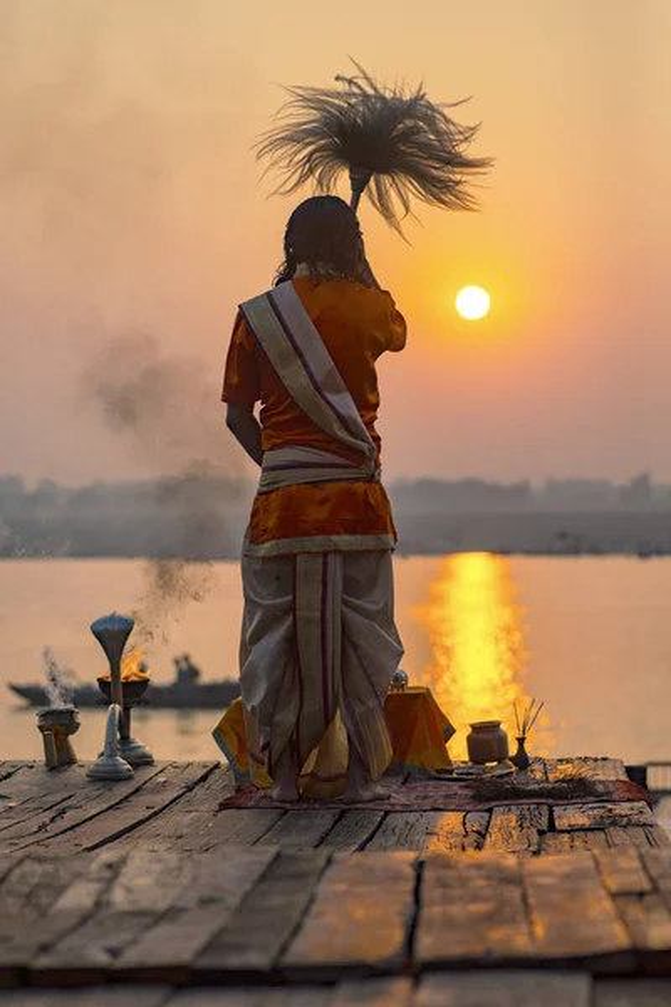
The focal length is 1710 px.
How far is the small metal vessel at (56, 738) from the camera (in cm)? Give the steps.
Opposite edges: (58, 706), (58, 769)
True size ≈ 27.5 cm
Apparent size = 769 − 706 = 63 px
Depth = focal length × true size ÷ apparent size = 1710 × 27.5 ÷ 63 = 746.4 cm
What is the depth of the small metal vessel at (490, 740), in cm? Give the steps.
Opposite edges: (483, 721), (483, 765)
True size ≈ 18.4 cm
Apparent size = 765 − 721 = 44 px
Depth = focal length × true size ÷ apparent size = 1710 × 18.4 ÷ 44 = 715.1 cm
